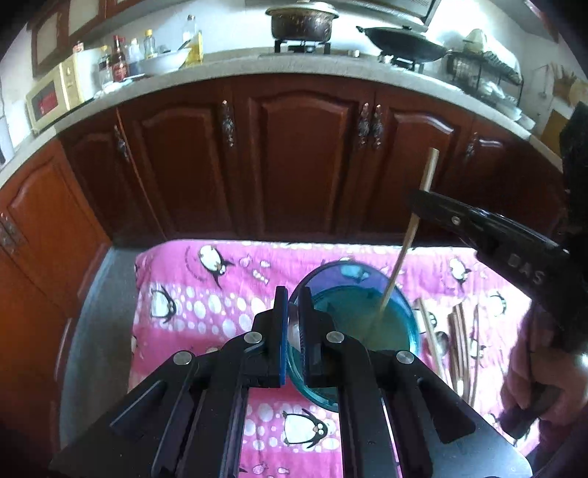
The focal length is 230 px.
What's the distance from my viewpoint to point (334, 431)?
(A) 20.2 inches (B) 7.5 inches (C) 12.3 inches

B

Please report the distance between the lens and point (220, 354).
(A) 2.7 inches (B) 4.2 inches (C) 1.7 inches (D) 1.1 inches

A

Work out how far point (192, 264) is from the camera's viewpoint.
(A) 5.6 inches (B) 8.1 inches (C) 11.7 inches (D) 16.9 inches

C

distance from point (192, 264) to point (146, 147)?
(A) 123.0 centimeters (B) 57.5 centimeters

B

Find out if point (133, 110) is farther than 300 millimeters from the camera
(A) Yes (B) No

A

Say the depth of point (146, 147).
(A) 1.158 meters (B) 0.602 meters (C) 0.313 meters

B

